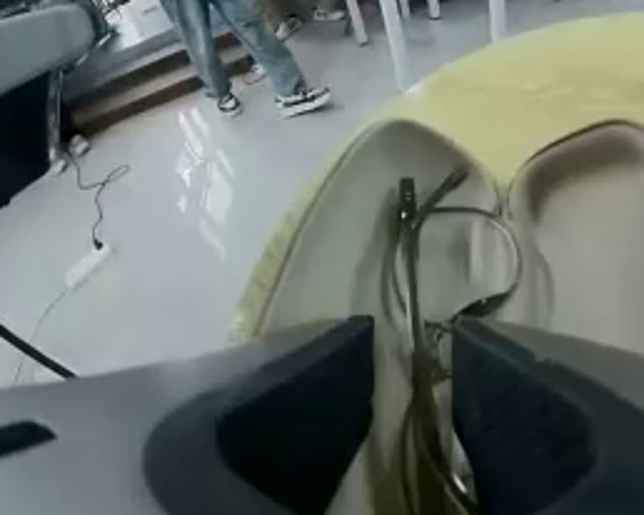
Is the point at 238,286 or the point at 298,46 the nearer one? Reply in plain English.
The point at 238,286 is nearer the lens.

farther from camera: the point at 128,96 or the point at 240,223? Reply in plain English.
the point at 128,96

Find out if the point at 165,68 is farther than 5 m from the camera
No

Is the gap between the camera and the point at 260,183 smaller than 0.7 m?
No

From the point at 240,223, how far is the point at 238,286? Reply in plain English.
Around 0.27 m, point to point.

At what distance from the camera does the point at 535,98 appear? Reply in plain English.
Approximately 0.21 m.

